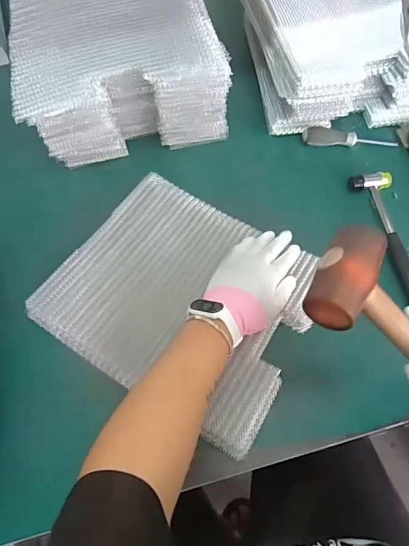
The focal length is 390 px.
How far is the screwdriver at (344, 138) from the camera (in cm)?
65.5
